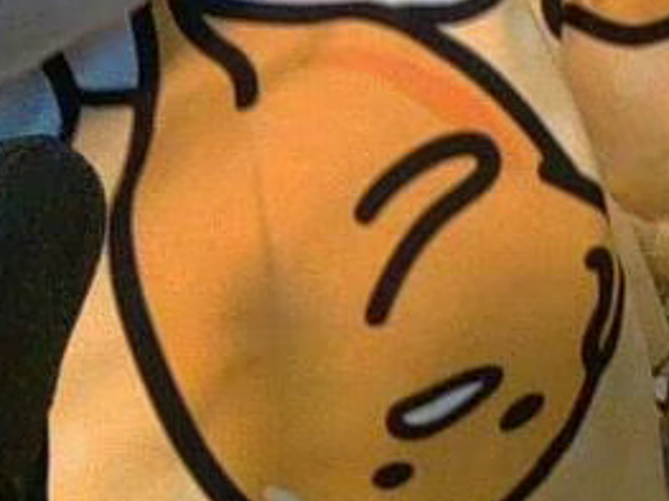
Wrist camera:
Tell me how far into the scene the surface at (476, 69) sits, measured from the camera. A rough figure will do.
Its depth is about 10 in.

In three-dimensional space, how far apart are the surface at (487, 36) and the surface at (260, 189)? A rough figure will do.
~3 in

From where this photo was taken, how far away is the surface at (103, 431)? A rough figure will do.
Around 9 in.

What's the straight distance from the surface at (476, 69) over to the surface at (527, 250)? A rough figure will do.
~2 in

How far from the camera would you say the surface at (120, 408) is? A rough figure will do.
Depth: 9 in.

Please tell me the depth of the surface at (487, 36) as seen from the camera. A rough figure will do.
The surface at (487, 36) sits about 10 in away.

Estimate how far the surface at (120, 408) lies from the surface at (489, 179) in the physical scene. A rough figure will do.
Just about 4 in.

